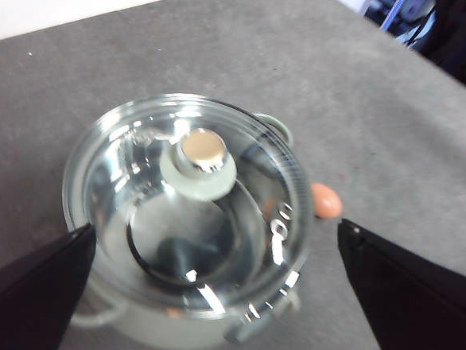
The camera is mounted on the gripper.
Query: How far should you strafe to line up with the lid near (191, 189)?
Result: left 23 mm
Query: How far should you strafe to line up with the brown egg near (327, 203)?
Result: right 154 mm
Query: how far forward along the tool axis is the lid near (191, 189) relative to the finger tips
Result: 172 mm
Query: With 150 mm more along my pointing direction, would I still be short of the brown egg near (327, 203)?
Result: yes
